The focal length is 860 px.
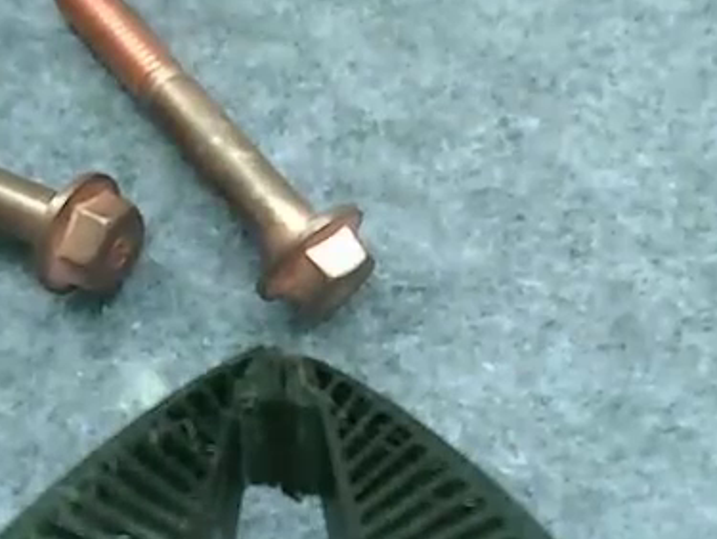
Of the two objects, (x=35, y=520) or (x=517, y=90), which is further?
(x=517, y=90)

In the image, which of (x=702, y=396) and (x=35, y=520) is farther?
(x=702, y=396)

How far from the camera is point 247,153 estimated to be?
0.137m

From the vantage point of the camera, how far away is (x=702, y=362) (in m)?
0.138

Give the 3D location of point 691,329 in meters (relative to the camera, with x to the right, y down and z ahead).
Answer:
(0.053, 0.009, 0.138)

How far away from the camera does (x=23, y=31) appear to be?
0.152m

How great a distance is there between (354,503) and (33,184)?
79mm

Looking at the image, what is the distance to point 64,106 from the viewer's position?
0.150 m

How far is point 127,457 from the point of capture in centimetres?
10.1

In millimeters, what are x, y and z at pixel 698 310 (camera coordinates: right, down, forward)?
(54, 6, 139)

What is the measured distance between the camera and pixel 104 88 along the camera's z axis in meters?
0.149

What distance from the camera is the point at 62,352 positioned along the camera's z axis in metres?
0.145

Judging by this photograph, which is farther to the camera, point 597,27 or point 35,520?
point 597,27

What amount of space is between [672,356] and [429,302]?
39mm

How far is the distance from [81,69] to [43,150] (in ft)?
0.051

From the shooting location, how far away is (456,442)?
0.457 ft

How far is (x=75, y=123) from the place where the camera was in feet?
0.489

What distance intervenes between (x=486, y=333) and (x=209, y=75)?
0.212 ft

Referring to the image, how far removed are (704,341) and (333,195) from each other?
6.4 centimetres

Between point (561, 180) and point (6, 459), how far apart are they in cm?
10.2

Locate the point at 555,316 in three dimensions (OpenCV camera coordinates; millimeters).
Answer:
(32, 7, 140)
